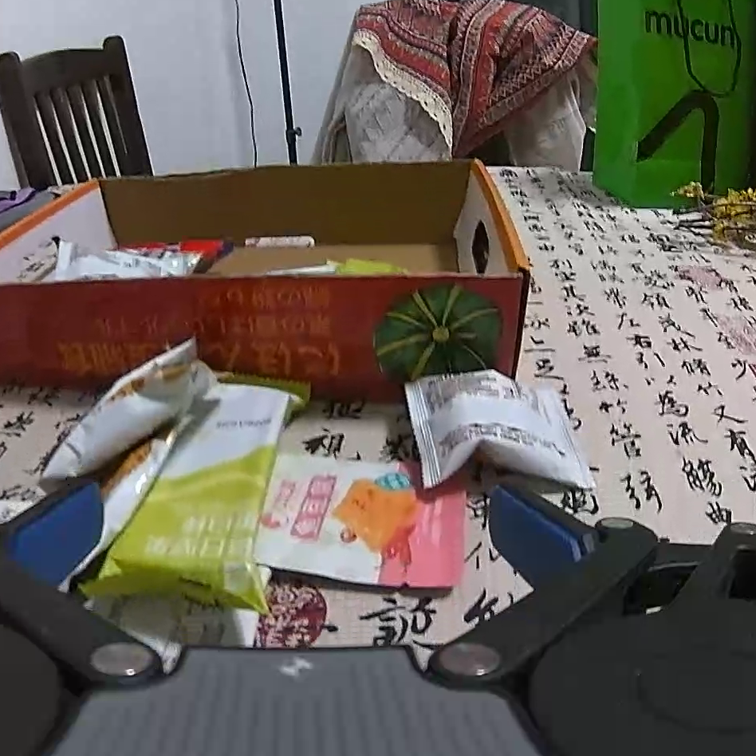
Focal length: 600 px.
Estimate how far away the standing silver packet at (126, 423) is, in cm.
22.0
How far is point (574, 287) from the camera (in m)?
0.386
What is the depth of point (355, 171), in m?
0.450
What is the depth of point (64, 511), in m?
0.109
